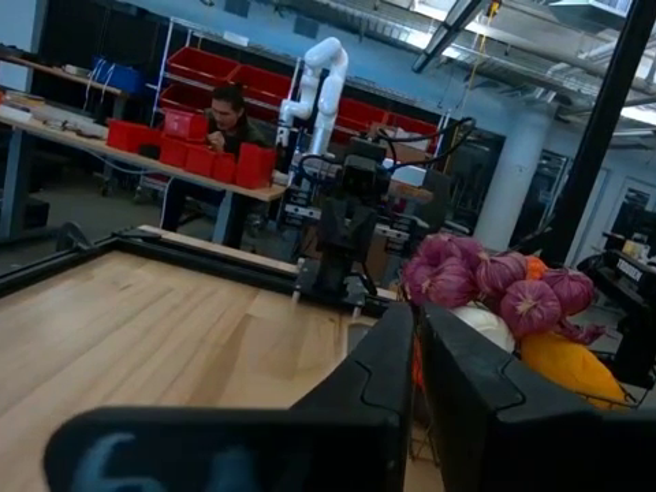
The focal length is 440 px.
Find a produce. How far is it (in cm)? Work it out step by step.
Location: (529, 305)
Opposite edges: (500, 314), (557, 299)
Span in the image = sqrt((557 - 500)**2 + (314 - 299)**2) = 59 px
Physical span ~ 5.0 cm
Depth = focal length * physical span / span in the image = 440 * 5.0 / 59 = 37.3 cm
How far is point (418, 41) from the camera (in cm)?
500.0
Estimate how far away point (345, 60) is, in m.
2.321
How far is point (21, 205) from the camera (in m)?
2.549
